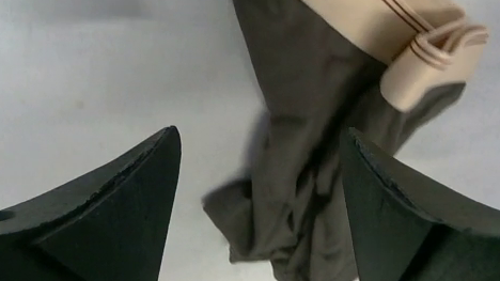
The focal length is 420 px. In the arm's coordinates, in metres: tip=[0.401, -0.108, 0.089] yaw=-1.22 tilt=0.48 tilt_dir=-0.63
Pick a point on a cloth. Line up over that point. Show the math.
Cloth: pixel (357, 44)
Going straight down, the gripper lands at: (207, 41)
Gap right in the image ≈ 0.085 m
Gap up in the image ≈ -0.021 m
Image right, in the arm's axes = (cos(yaw), sin(yaw)) = (cos(-1.22), sin(-1.22)) = (0.344, -0.939)
Image up, in the arm's axes = (-sin(yaw), cos(yaw)) = (0.939, 0.344)
Move = gap right · image right + gap up · image up = 0.085 · (0.344, -0.939) + (-0.021) · (0.939, 0.344) = (0.010, -0.087) m
New position = tip + move = (0.401, -0.108) + (0.010, -0.087) = (0.411, -0.195) m
Length of the move = √(0.010² + (-0.087)²) = 0.088 m
Lined up before the move (within 0.02 m)? 0.088 ≥ 0.02, so no
